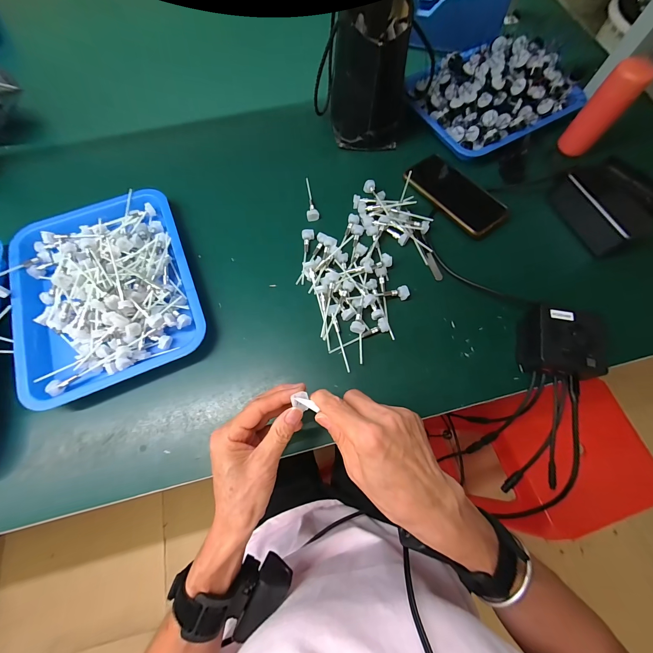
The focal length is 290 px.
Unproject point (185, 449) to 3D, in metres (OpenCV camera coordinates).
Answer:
(-0.169, 0.148, 0.342)

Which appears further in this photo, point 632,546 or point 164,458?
point 632,546

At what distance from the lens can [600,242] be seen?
0.41 metres

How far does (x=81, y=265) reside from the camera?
1.219 feet

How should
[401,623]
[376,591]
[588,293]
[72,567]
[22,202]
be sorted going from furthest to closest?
[72,567] > [22,202] > [588,293] > [376,591] > [401,623]

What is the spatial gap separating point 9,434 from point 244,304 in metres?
0.33

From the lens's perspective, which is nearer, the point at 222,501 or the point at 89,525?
the point at 222,501

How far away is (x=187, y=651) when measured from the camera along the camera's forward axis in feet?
0.76

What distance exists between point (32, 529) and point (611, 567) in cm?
204.4

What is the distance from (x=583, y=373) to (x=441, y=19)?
689 millimetres

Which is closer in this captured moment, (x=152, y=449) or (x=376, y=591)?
(x=376, y=591)

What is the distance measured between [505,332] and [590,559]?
1269 millimetres

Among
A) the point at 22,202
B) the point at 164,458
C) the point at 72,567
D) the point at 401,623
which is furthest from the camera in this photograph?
the point at 72,567

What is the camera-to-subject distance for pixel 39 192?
56.6cm

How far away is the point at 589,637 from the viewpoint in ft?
0.76

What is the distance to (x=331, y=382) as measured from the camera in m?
0.37

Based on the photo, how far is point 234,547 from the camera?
235 millimetres

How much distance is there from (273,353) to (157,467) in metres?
0.19

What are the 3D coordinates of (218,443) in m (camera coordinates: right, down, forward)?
(-0.094, 0.102, 0.248)

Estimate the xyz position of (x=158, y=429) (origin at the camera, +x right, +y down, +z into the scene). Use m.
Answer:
(-0.204, 0.125, 0.349)

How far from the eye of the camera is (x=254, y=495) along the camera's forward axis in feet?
0.78

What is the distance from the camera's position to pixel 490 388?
1.207ft

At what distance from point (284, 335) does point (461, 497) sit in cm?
26.1
